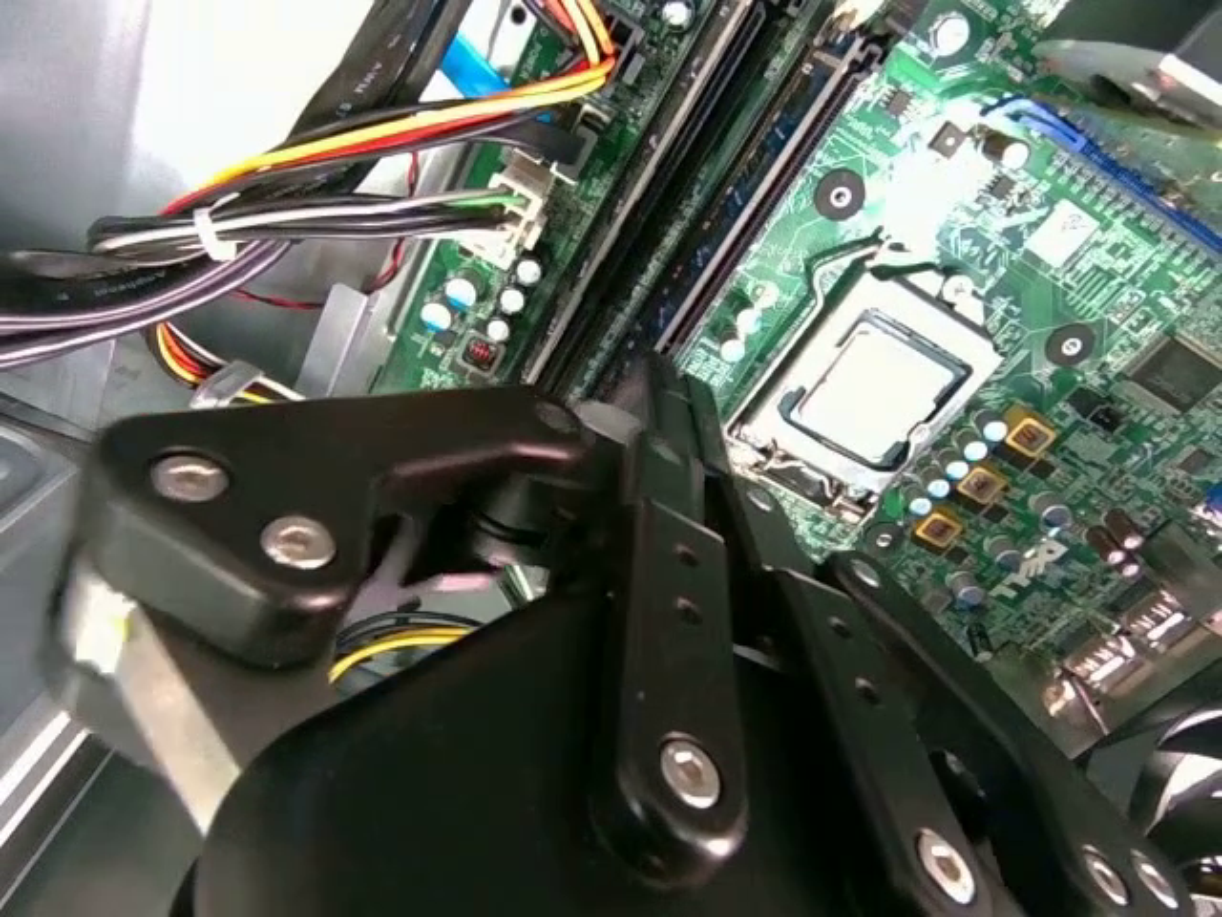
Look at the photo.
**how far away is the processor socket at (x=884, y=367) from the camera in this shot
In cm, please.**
19.7

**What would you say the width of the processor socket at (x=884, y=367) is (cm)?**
6.5

